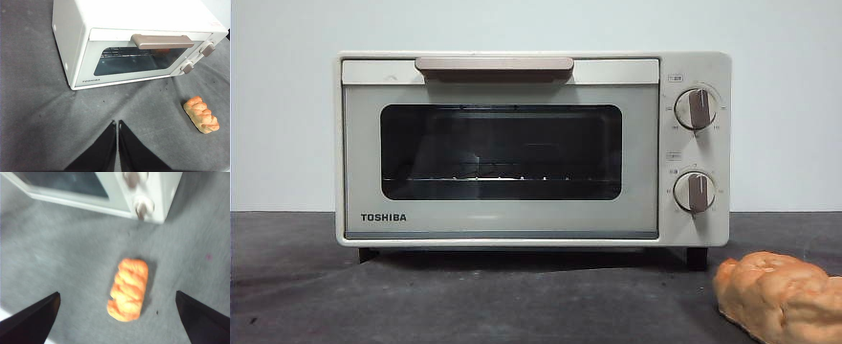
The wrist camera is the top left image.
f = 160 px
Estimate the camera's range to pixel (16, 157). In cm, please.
27.9 cm
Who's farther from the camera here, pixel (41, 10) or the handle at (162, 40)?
pixel (41, 10)
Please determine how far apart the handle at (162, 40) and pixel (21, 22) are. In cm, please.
39.0 cm
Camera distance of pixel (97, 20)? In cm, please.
23.5 cm
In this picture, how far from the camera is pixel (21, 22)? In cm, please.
44.8 cm
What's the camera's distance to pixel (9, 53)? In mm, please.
383 mm
